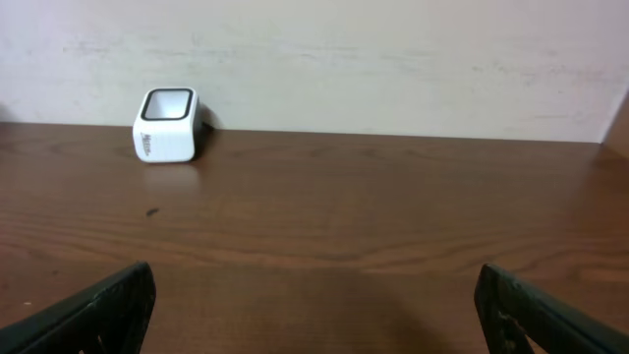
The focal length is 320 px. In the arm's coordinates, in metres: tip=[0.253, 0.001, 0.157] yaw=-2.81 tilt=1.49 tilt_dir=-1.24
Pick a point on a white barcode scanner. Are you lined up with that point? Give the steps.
White barcode scanner: pixel (167, 126)
Spot straight below the gripper: below the image
Error right in the image ~ -0.218 m
Error up in the image ~ 0.380 m
Image right, in the arm's axes = (cos(yaw), sin(yaw)) = (cos(-2.81), sin(-2.81)) = (-0.946, -0.326)
Image up, in the arm's axes = (-sin(yaw), cos(yaw)) = (0.326, -0.946)
Move = error right * image right + error up * image up = -0.218 * (-0.946, -0.326) + 0.380 * (0.326, -0.946) = (0.330, -0.288) m
Target = tip + move = (0.253, 0.001) + (0.330, -0.288) = (0.583, -0.287) m
Length of the move = sqrt(0.330**2 + (-0.288)**2) = 0.438 m
Lined up (within 0.02 m)? 0.438 >= 0.02, so no
